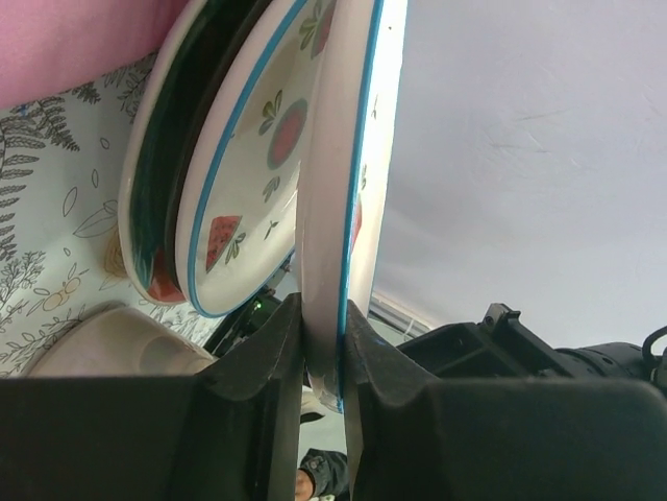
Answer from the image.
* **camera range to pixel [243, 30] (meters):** 0.129
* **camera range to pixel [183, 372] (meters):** 0.195
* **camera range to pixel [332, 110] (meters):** 0.100
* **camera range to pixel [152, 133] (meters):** 0.131
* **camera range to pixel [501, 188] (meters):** 0.558
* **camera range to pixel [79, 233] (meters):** 0.170
